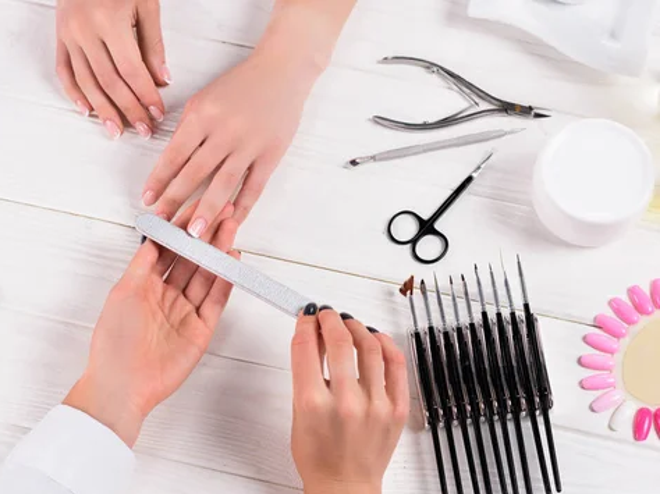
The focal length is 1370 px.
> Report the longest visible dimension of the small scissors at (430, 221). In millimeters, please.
97 millimeters.
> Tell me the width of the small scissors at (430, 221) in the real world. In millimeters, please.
42 millimeters.
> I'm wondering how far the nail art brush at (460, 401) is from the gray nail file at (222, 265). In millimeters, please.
203 millimeters.
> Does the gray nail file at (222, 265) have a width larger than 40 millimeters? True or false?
False.
